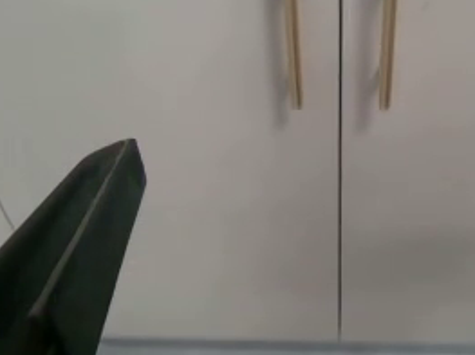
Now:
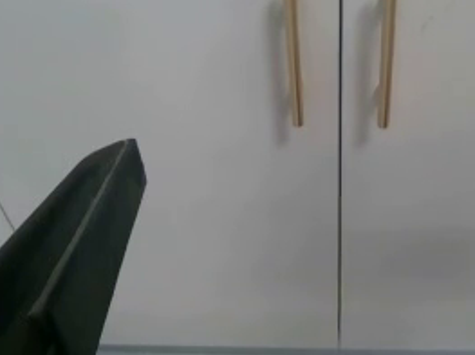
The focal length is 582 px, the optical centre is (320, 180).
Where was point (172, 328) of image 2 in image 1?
[169, 322]
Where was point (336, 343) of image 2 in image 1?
[336, 337]
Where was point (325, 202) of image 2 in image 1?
[325, 190]
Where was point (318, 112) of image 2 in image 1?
[318, 95]
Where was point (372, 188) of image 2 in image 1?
[373, 175]
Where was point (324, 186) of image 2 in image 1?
[323, 173]
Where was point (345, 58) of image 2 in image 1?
[345, 38]
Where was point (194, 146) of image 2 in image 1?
[190, 132]
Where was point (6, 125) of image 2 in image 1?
out of view
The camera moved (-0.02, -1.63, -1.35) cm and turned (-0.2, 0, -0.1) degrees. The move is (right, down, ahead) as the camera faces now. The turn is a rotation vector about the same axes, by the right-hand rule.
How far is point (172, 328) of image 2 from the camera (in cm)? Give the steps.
Match in image 1: (169, 322)
Lens distortion: small
Without the rotation = (169, 322) rotated by (0.2, 0, 0.1) degrees = (169, 320)
Disparity in y = 320 - 328 = -8 px, too small to triangulate
Depth: about 86.0 cm
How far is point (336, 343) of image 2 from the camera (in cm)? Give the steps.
Match in image 1: (336, 337)
Lens distortion: small
Without the rotation = (336, 337) rotated by (0.2, 0, 0.1) degrees = (336, 335)
Disparity in y = 335 - 343 = -8 px, too small to triangulate
Depth: about 87.2 cm
